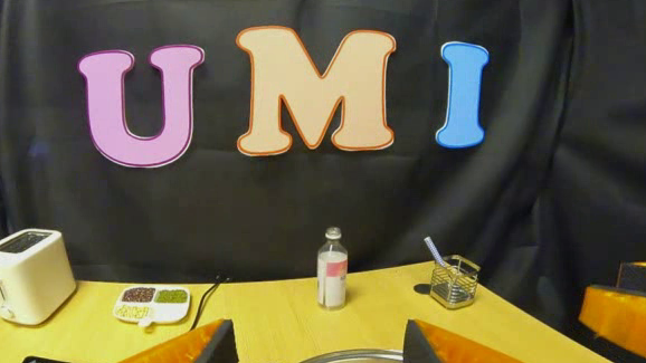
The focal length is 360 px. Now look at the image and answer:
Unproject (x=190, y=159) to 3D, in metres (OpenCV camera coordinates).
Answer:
(-0.285, -0.053, 0.733)

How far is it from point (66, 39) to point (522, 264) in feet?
4.667

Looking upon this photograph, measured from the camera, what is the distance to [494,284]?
0.977m

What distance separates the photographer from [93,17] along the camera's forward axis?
61.8 cm

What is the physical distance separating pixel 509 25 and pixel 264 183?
2.555ft

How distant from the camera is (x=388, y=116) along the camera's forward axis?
776 mm

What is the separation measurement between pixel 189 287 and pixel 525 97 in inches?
38.01

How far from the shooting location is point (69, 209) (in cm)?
70.2

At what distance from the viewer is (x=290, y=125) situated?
0.748m

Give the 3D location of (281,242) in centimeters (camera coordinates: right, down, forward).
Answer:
(-9.5, 16.0, 80.2)

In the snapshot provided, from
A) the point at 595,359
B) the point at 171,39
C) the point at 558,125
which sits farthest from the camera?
the point at 558,125

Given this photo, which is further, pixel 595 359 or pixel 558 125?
pixel 558 125

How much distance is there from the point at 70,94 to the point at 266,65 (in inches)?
18.43

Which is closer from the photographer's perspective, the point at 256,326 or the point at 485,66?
the point at 256,326

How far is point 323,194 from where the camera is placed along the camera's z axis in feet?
2.608

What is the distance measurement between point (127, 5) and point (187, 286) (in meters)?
0.739

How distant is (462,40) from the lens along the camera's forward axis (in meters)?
0.764

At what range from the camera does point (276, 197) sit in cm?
77.8

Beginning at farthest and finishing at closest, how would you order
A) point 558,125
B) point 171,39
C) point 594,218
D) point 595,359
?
point 558,125
point 594,218
point 171,39
point 595,359

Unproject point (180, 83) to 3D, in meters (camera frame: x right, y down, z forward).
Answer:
(-0.302, -0.235, 0.690)

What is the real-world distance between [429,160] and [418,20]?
378mm

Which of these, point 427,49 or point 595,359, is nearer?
point 595,359

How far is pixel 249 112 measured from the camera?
2.382 ft
